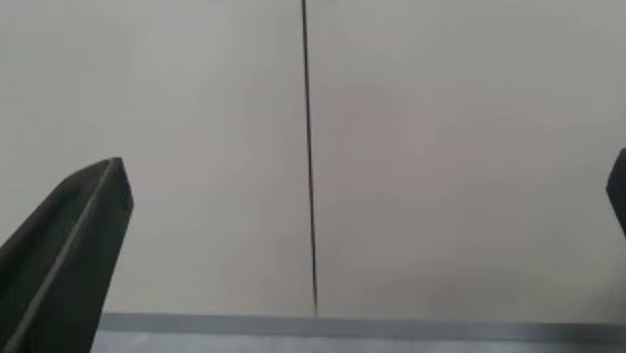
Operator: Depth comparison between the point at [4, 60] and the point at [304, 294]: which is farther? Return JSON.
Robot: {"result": "point at [304, 294]"}
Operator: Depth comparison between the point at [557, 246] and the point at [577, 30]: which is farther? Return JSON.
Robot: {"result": "point at [557, 246]"}
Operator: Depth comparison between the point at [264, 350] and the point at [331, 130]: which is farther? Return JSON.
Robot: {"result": "point at [264, 350]"}
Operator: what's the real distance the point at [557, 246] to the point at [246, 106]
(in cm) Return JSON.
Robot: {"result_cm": 36.5}
